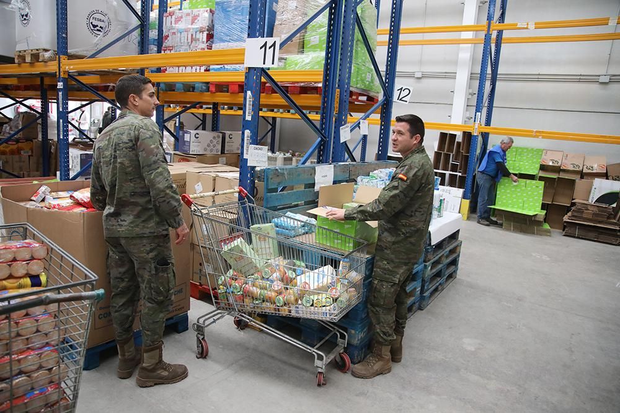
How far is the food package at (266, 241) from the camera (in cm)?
314.3
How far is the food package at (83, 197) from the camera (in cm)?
315.8
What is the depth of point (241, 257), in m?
3.027
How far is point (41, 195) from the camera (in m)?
3.309
